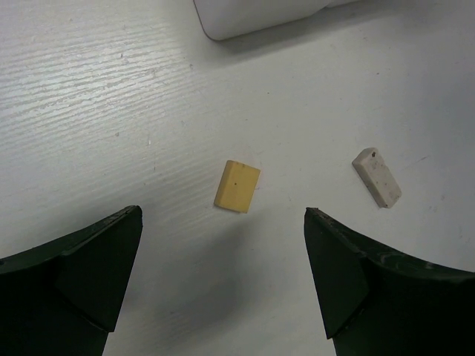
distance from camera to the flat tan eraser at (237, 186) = 197 mm
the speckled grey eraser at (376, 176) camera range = 243 mm
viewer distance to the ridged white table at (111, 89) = 174 mm
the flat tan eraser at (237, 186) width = 23 mm
